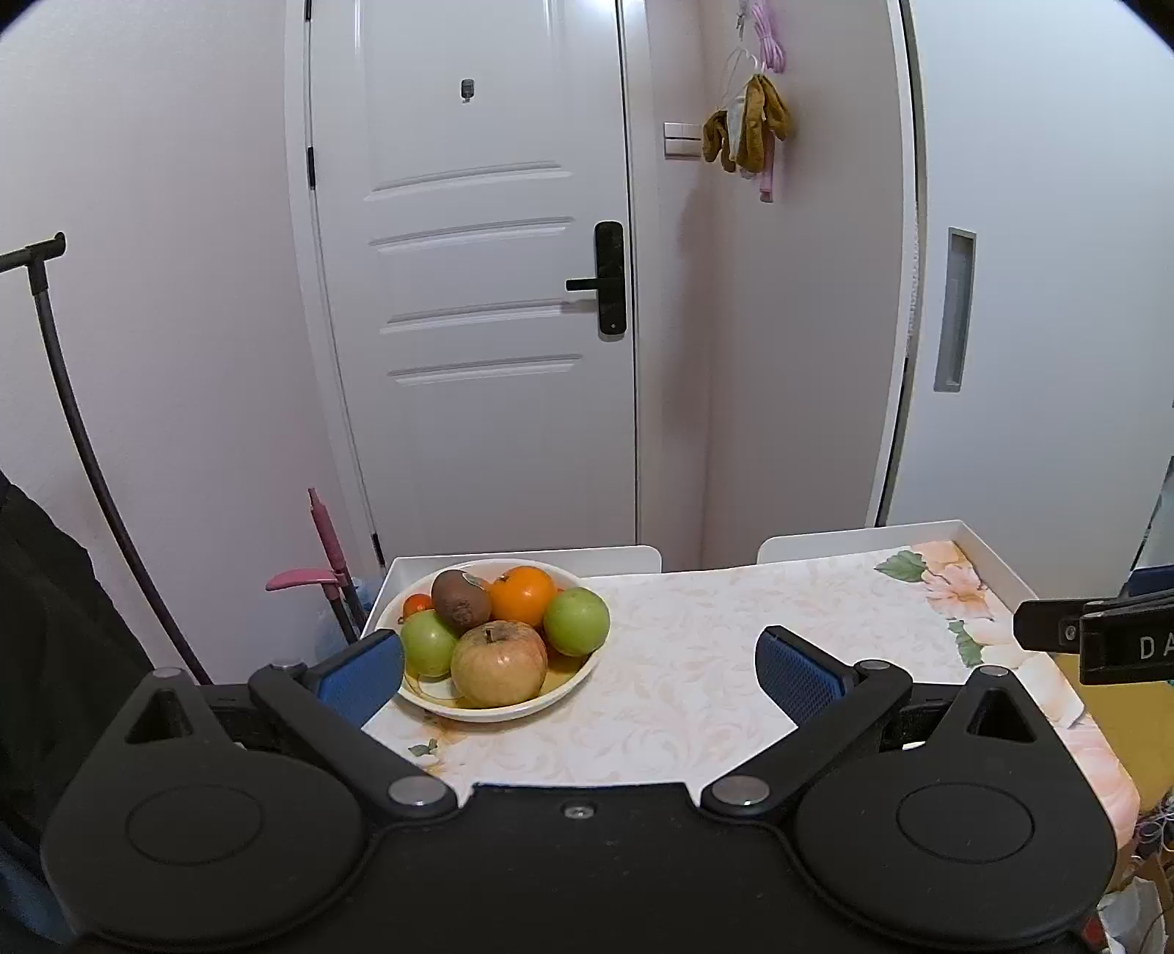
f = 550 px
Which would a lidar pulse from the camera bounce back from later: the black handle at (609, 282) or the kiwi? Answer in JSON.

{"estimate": "the black handle"}

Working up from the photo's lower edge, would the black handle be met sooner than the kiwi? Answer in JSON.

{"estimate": "no"}

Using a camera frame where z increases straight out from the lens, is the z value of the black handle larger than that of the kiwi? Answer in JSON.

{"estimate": "yes"}

